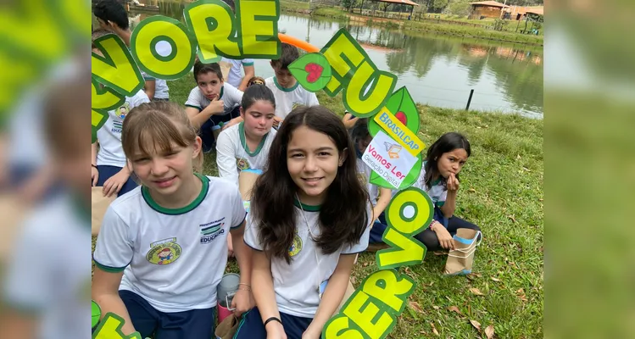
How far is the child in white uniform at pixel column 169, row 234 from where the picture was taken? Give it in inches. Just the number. 42.9
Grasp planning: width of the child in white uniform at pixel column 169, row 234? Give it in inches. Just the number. 14.1
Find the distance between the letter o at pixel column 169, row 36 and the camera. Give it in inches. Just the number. 37.1
